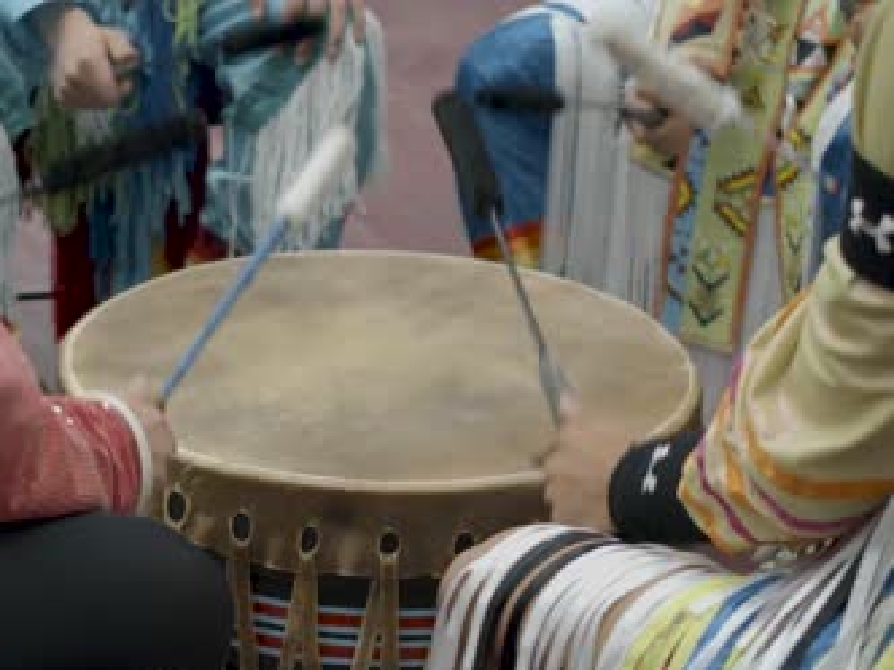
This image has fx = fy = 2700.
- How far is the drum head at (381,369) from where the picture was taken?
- Around 283.6 cm.
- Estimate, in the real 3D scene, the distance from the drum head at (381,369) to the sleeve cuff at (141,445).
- 49.3 cm
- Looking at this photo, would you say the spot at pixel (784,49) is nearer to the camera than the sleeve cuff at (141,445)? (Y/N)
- N.
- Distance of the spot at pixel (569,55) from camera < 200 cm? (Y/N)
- N.
